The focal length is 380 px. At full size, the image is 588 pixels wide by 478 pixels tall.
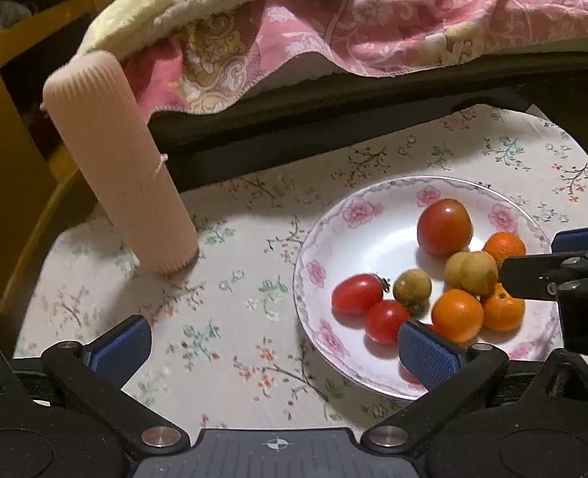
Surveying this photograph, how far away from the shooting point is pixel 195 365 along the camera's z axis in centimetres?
25.0

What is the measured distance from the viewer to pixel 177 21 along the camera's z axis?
284mm

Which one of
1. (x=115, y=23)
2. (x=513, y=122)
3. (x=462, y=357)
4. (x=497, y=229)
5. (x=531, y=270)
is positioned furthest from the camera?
(x=513, y=122)

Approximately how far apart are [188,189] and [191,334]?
157 millimetres

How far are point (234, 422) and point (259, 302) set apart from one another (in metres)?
0.092

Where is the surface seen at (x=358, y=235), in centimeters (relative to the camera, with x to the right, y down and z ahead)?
(4.8, -0.3, 28.6)

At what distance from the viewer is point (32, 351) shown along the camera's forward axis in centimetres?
27.0

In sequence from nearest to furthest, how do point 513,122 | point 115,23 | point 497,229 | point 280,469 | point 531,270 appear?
point 280,469
point 531,270
point 497,229
point 115,23
point 513,122

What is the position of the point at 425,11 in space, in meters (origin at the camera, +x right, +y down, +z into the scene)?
(0.123, -0.208, 0.295)

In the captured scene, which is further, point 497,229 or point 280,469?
point 497,229

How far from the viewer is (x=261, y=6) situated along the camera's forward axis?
11.36 inches

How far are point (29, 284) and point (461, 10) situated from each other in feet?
2.527

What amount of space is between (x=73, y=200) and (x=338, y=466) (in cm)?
89.0

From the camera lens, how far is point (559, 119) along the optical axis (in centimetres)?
37.5

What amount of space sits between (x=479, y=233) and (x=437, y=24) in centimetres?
19.7

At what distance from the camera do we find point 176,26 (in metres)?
0.289

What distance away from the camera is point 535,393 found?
0.066 meters

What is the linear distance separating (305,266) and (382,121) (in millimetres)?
179

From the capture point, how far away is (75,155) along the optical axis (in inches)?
8.69

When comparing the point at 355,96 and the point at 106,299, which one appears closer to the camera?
the point at 106,299

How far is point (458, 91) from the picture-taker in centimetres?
33.9

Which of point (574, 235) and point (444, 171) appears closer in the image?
point (574, 235)

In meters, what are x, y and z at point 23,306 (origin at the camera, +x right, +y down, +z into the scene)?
(-0.480, 0.123, 0.557)
